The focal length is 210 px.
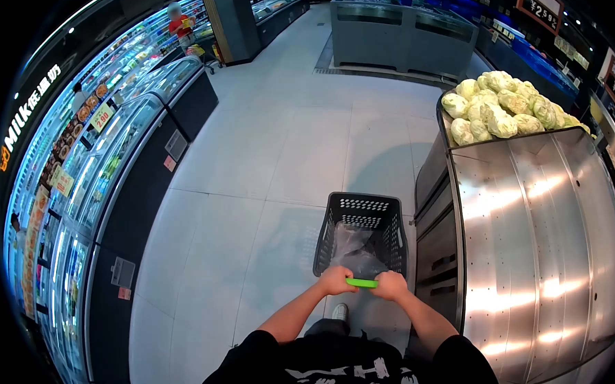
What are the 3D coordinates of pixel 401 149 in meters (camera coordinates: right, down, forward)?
(0.905, -0.426, 1.893)

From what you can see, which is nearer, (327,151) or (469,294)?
(469,294)

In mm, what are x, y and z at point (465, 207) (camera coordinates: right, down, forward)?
(626, 57, 670)

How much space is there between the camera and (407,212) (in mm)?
1561

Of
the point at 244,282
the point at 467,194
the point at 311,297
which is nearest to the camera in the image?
the point at 311,297

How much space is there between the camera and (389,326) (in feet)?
3.779

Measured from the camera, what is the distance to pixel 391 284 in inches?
19.31

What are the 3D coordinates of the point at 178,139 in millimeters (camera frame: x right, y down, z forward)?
(-1603, -648, 2225)

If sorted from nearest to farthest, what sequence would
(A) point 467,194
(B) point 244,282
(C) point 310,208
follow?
(A) point 467,194
(B) point 244,282
(C) point 310,208

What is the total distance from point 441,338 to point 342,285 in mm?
300

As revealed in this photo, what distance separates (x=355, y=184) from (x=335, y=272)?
1.307 metres

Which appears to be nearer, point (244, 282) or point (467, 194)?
point (467, 194)

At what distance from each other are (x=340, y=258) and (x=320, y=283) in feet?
2.323

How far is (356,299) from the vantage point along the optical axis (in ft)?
4.149

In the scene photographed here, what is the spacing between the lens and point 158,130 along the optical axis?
6.095 ft

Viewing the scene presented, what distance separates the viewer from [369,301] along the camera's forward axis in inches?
49.07

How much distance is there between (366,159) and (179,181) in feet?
6.771

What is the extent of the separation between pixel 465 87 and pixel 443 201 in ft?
2.353

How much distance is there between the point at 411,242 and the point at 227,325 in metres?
1.545

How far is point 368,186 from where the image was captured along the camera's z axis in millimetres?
1747

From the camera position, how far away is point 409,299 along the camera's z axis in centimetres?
42.9

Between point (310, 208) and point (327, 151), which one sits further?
point (327, 151)

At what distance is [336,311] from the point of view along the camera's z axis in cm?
121.9
